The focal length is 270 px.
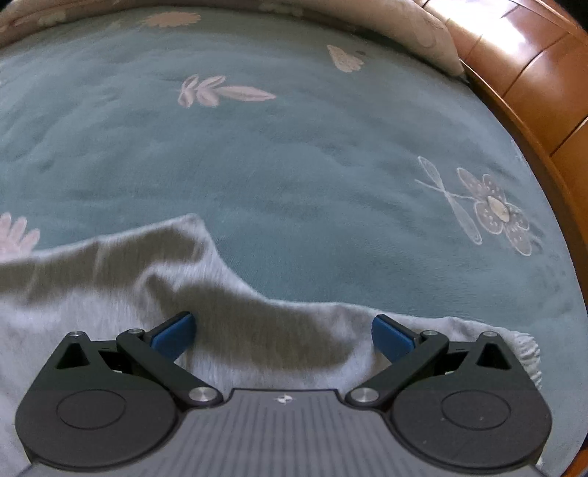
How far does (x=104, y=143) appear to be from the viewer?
0.20 m

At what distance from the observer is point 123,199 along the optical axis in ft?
0.59

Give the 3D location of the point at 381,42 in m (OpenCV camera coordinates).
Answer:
(0.264, -0.572, 0.550)

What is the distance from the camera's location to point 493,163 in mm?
367

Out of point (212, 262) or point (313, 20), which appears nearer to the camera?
point (212, 262)

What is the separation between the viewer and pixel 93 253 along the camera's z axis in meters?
0.14

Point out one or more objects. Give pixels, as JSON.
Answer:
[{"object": "pillow", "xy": [415, 29]}]

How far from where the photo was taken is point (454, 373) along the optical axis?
57 millimetres

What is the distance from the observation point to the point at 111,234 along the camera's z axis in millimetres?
164

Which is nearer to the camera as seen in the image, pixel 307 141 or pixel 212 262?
pixel 212 262

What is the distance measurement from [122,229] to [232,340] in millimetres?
110

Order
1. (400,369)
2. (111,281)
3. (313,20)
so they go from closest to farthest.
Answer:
(400,369)
(111,281)
(313,20)

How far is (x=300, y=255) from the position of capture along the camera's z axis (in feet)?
0.62

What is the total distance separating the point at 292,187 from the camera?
8.56 inches

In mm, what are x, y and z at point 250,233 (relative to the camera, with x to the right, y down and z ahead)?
(-24, -13, 187)

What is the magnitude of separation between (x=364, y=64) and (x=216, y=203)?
44.0 cm

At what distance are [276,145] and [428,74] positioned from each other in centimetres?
58.9

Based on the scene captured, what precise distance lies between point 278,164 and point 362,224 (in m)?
0.09
